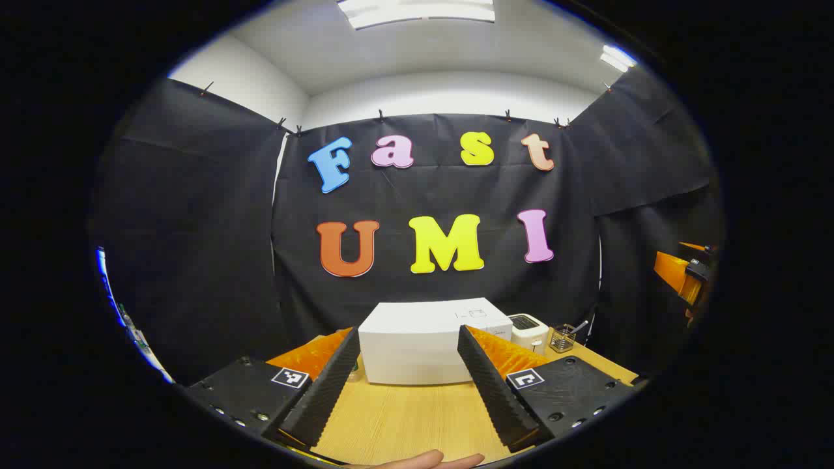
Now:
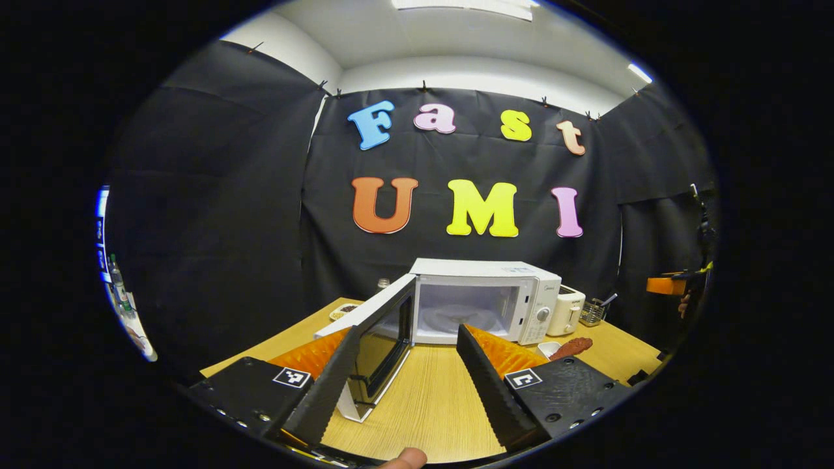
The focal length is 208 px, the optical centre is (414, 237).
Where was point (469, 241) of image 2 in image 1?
[435, 278]
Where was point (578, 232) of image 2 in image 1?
[549, 255]
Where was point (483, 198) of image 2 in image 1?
[445, 233]
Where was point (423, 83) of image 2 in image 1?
[380, 113]
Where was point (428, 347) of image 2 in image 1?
[391, 386]
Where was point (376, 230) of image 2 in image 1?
[344, 274]
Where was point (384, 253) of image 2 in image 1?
[353, 294]
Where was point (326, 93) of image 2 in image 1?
[286, 131]
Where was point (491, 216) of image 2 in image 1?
[454, 251]
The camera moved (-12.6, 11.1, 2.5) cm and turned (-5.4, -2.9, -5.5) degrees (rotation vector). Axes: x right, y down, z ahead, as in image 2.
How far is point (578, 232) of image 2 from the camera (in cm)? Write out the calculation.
In image 1: (549, 255)
Lens distortion: too large to triangulate
Estimated depth ≈ 81.5 cm
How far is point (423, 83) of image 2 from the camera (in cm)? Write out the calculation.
In image 1: (380, 113)
Lens distortion: too large to triangulate
Estimated depth ≈ 95.7 cm
